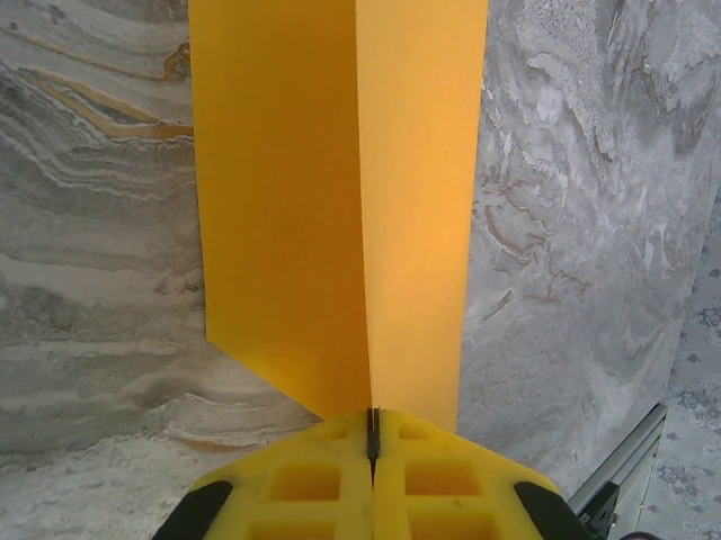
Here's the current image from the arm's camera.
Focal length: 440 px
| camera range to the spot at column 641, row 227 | 33.3cm |
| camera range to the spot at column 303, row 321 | 9.1cm |
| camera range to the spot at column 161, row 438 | 10.4cm |
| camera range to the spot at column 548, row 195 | 21.3cm |
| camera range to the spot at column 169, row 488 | 10.8cm |
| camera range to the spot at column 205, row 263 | 10.0cm |
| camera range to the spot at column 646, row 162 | 30.7cm |
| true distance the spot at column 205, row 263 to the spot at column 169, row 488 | 5.7cm |
